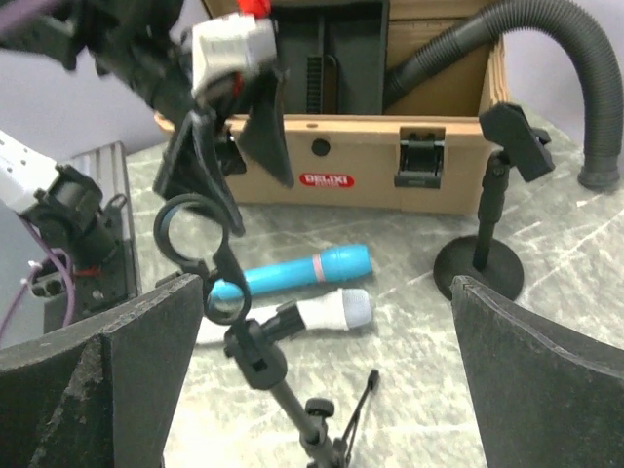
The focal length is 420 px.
### Any idea how far the spot at 370,271 is from the spot at 175,332 in cm? A rough figure will do. Digits only.
43

### Any idea how far the spot at 587,188 is from the spot at 323,367 in cm? A rough figure will do. Digits only.
46

### Any idea how far the spot at 523,75 is from the spot at 539,89 in cm? A rough figure will do. Digits only.
4

